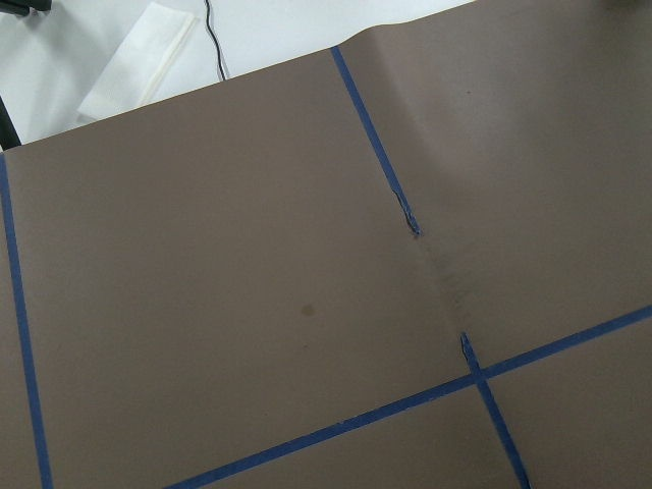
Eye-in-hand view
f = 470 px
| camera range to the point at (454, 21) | 22.2 in |
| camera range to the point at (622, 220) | 18.9 in |
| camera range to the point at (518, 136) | 20.2 in |
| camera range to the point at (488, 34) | 21.9 in |
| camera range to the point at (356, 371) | 17.6 in |
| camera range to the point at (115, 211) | 19.9 in |
